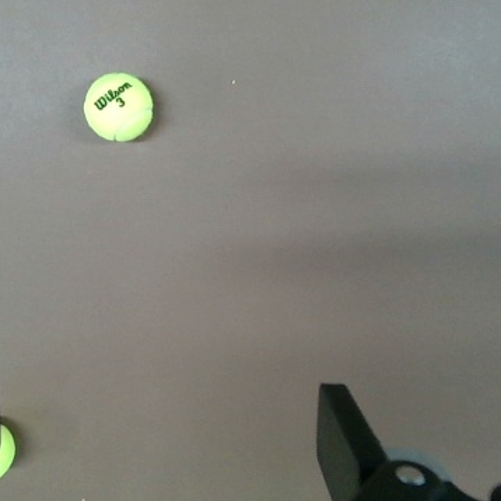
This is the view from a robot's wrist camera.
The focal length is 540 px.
relative position of the tennis ball @ (119,104) wrt fingertips in gripper coords
6.2 cm left, 13.1 cm up and 37.3 cm forward to get there.

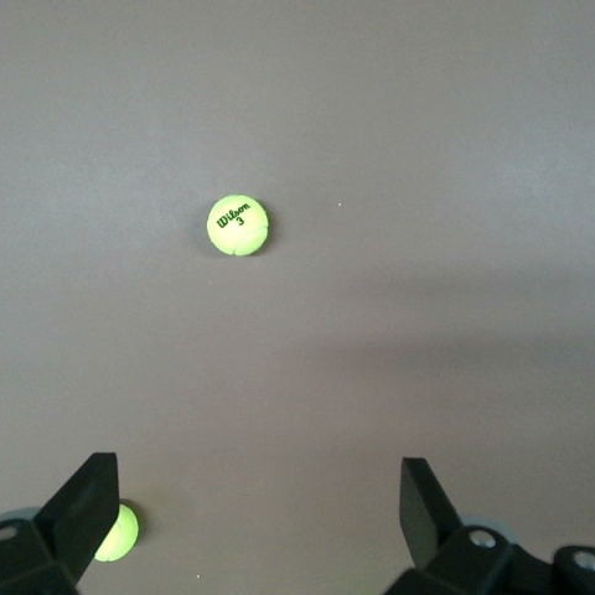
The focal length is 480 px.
relative position of the tennis ball @ (238,223) wrt fingertips in gripper coords
4.6 cm left, 11.6 cm up and 37.0 cm forward to get there.

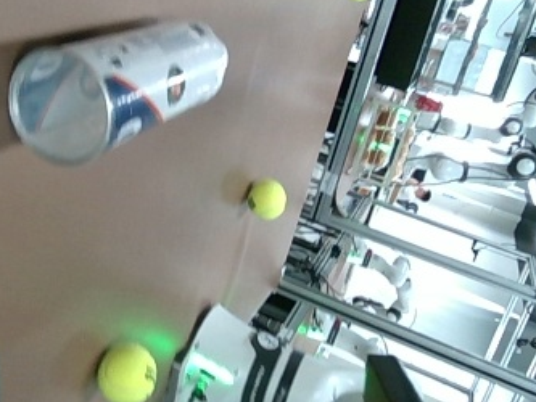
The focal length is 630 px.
relative position of the can wrt fingertips in gripper coords
7.8 cm left, 7.7 cm up and 23.5 cm forward to get there.

